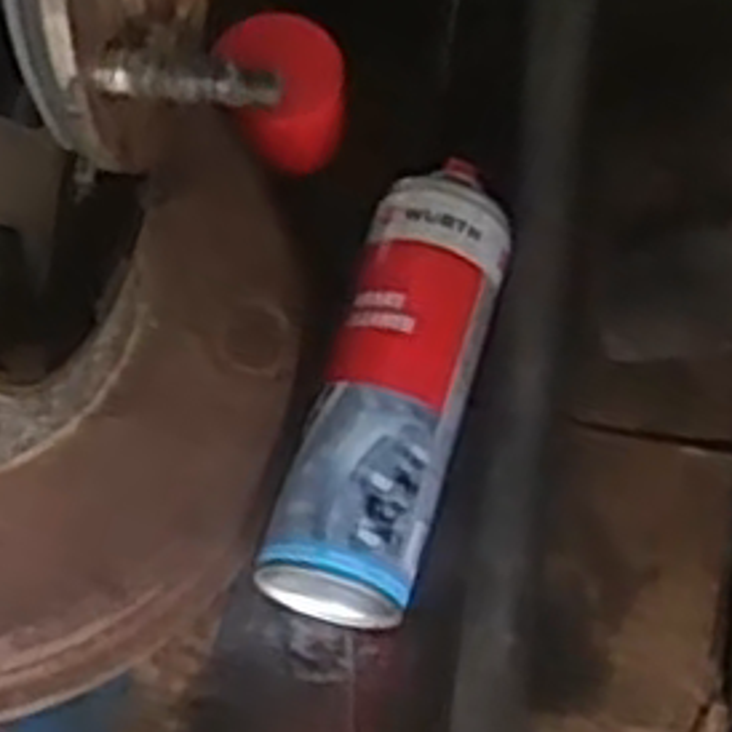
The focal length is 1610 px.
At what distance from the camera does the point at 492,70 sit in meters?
0.819

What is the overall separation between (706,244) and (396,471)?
198mm

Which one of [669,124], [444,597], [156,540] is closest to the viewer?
[156,540]

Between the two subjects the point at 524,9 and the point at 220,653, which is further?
the point at 524,9

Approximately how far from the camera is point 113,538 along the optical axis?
0.640m

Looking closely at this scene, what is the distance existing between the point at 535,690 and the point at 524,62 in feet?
1.052

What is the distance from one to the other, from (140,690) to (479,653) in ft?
0.487

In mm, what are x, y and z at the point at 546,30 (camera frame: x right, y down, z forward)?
(93, -172, 823)

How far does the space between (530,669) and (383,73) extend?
1.035 ft

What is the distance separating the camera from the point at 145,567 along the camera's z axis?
642mm

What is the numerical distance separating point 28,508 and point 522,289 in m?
0.260

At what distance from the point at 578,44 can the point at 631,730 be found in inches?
13.78

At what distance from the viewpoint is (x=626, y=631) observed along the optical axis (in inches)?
27.91

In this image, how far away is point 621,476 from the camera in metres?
0.742

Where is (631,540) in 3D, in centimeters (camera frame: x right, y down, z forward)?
(12.1, 8.0, 72.8)

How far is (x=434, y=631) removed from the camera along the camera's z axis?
71.6 cm

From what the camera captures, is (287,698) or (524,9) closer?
(287,698)

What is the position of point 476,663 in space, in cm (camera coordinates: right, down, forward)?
(4.7, 12.6, 67.9)

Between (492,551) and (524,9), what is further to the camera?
(524,9)

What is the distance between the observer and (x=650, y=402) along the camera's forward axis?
75.5 centimetres

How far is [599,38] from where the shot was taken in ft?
2.704

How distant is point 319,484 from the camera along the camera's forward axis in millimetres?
673

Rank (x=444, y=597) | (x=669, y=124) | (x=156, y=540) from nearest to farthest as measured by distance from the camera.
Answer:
(x=156, y=540), (x=444, y=597), (x=669, y=124)
